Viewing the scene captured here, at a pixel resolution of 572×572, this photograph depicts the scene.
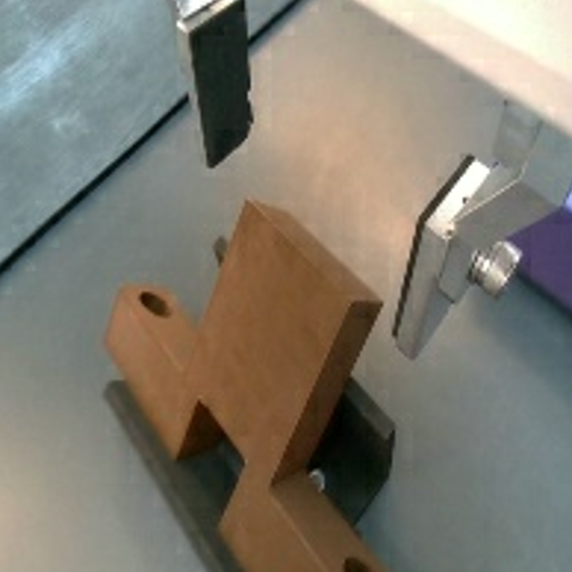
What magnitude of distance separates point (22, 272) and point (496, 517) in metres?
0.324

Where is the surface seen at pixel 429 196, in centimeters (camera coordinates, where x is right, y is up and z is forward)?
(9.4, 4.4, 30.3)

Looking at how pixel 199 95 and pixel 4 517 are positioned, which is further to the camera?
pixel 4 517

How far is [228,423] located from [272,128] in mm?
206

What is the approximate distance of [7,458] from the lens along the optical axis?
0.267m

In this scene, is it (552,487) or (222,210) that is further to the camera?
(222,210)

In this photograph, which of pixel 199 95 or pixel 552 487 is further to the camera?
pixel 552 487

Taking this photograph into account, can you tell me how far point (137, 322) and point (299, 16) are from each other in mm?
274

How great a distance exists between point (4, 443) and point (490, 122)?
0.353 m

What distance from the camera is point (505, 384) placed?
241mm

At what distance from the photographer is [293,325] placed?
0.181 meters

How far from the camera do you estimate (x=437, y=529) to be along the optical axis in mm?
216

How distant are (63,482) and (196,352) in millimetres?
112

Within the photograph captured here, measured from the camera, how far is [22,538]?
0.244 m

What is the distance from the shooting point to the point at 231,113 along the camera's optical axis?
0.160 m

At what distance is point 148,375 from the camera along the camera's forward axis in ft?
0.754

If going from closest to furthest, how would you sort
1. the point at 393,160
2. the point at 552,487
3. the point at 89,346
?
the point at 552,487 → the point at 89,346 → the point at 393,160

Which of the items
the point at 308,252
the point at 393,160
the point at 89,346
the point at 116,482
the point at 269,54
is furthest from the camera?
the point at 269,54

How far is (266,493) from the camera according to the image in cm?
18.6

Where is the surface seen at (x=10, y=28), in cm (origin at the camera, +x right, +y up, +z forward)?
(-19.6, 13.7, 33.1)

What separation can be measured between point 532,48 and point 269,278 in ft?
0.429

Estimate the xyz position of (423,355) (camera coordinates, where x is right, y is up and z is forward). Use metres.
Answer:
(0.077, -0.029, 0.256)

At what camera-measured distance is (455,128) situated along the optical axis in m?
0.326
